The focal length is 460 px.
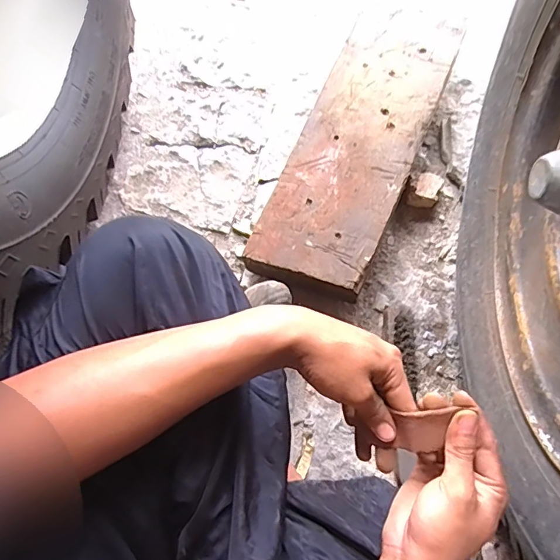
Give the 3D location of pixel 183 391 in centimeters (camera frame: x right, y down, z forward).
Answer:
(-6.9, 8.0, 33.1)

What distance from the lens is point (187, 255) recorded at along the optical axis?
396 mm

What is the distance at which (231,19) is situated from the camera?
2.621 ft

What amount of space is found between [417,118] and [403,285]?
227 mm

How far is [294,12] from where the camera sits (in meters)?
0.829

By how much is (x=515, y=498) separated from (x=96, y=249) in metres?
0.422

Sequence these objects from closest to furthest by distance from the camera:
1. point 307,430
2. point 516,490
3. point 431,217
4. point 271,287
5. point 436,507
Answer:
point 436,507 → point 516,490 → point 271,287 → point 307,430 → point 431,217

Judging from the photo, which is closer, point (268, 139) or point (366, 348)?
point (366, 348)

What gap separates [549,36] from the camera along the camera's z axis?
17.61 inches

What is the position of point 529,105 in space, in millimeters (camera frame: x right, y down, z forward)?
(264, -185, 488)

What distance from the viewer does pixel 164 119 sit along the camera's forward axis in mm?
740

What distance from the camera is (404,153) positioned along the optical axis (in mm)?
606

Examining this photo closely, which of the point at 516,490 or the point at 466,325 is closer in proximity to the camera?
the point at 516,490

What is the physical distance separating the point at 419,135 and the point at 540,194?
0.328 metres

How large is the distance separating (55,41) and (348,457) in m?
0.656

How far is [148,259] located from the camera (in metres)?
0.369

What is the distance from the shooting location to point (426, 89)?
0.641 metres

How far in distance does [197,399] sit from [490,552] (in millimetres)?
432

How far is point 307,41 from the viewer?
797mm

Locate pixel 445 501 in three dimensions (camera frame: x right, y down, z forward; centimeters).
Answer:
(12.6, 16.9, 35.2)

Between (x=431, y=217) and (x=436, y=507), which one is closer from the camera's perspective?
(x=436, y=507)

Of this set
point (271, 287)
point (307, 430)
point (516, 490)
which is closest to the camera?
point (516, 490)

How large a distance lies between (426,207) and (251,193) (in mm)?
264
